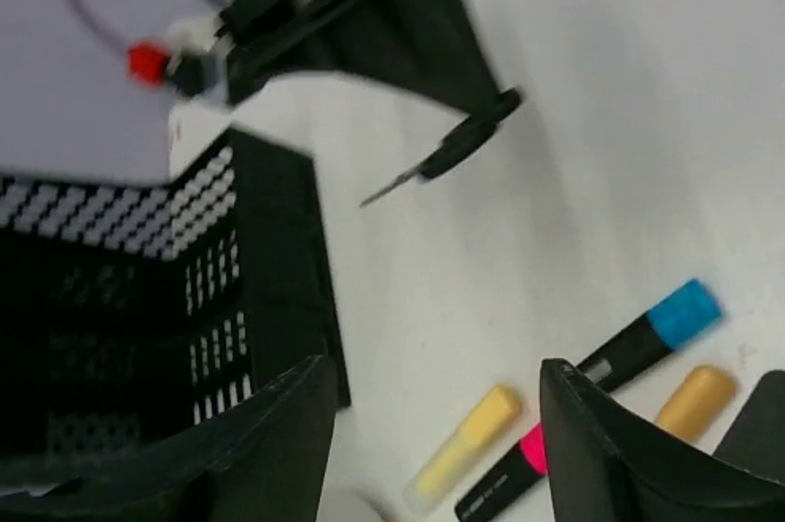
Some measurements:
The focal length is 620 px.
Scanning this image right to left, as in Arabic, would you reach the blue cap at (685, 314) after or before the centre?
Before.
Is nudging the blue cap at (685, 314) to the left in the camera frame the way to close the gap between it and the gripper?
Yes.
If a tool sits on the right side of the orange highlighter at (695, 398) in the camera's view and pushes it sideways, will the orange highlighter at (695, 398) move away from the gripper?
No.
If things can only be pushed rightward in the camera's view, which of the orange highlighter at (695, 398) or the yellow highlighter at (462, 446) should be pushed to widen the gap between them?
The orange highlighter.
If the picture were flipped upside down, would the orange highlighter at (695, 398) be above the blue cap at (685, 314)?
Yes.
